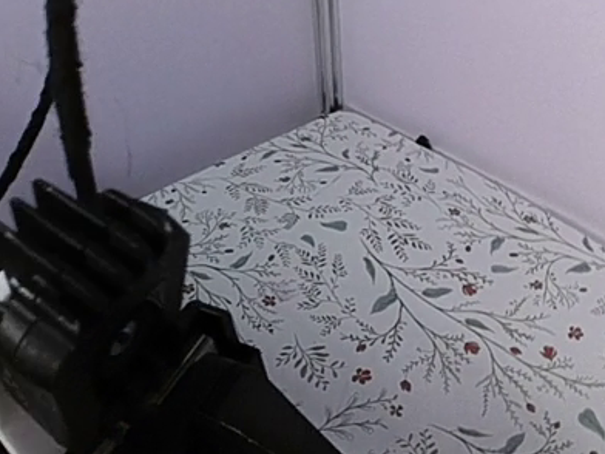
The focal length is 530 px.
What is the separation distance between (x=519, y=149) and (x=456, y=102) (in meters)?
0.111

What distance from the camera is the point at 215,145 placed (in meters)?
0.796

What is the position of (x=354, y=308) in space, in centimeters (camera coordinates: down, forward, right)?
(7.9, 50.7, 5.0)

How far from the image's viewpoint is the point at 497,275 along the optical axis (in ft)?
1.716

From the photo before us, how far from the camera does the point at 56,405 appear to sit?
0.067 metres

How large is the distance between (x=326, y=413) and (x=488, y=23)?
18.75 inches

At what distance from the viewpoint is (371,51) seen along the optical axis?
30.19 inches

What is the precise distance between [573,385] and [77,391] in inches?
17.73

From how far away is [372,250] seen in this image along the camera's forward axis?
0.567 metres

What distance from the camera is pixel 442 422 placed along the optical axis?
400 millimetres

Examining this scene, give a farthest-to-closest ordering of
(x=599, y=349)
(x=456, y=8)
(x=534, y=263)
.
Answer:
(x=456, y=8)
(x=534, y=263)
(x=599, y=349)

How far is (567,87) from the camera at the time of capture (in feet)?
1.740

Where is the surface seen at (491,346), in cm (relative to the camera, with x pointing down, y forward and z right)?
(10.9, 45.4, 17.4)

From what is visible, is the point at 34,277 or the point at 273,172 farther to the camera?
the point at 273,172

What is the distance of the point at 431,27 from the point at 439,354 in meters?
0.431

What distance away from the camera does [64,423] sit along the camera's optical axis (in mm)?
74

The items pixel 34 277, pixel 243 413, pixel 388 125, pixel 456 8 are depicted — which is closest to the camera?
pixel 34 277

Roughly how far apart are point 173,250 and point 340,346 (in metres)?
0.407

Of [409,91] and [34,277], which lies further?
[409,91]

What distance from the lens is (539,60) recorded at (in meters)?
0.545

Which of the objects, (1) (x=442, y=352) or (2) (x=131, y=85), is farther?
(2) (x=131, y=85)

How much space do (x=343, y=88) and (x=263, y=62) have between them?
0.510 ft

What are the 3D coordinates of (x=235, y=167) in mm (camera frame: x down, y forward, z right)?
(-82, 722, -93)
